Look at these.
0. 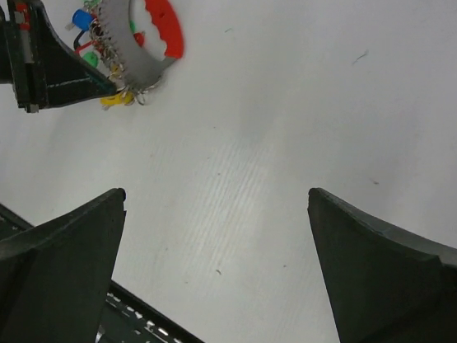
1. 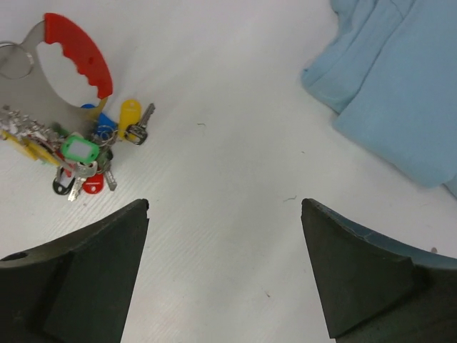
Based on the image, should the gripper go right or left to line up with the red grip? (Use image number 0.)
left
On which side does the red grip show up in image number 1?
left
